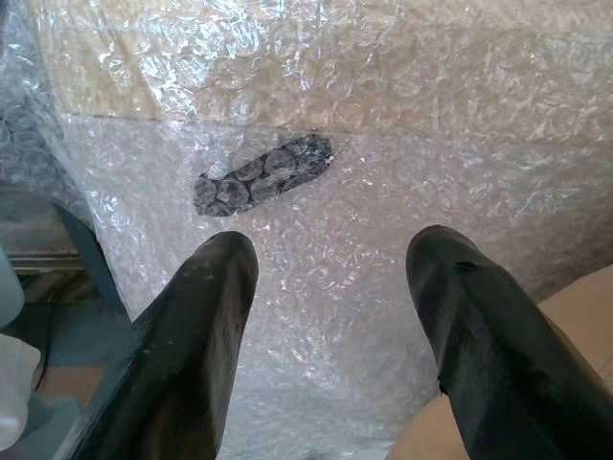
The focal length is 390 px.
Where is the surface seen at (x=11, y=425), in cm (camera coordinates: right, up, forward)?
(-18.7, -12.4, 24.3)

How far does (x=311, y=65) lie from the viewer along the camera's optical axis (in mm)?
127

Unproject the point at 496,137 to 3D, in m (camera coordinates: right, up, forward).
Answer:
(0.065, 0.031, 0.136)

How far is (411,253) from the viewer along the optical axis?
11.3 cm

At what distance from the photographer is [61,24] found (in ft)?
0.434

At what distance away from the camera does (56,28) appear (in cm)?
13.4

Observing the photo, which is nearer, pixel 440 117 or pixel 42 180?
pixel 440 117

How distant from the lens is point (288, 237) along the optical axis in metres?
0.162

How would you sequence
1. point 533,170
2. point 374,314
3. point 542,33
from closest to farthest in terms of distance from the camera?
point 542,33
point 533,170
point 374,314

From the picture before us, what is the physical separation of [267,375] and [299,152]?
13.2 cm

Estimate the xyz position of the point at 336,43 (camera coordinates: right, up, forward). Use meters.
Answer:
(0.009, 0.058, 0.123)

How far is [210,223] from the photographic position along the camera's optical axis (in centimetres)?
16.4

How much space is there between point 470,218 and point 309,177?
0.066 m

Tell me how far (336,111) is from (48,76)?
10.9 centimetres

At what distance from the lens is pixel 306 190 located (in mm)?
150

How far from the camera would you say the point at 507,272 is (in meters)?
0.075

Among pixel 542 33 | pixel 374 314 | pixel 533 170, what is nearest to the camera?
pixel 542 33

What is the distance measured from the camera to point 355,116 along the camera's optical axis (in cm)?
13.5

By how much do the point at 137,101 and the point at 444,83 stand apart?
10.7cm

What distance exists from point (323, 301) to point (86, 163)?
11.8 cm

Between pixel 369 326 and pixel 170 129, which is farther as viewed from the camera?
pixel 369 326

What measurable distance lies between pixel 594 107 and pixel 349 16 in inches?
3.43

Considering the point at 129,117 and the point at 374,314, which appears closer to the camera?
the point at 129,117
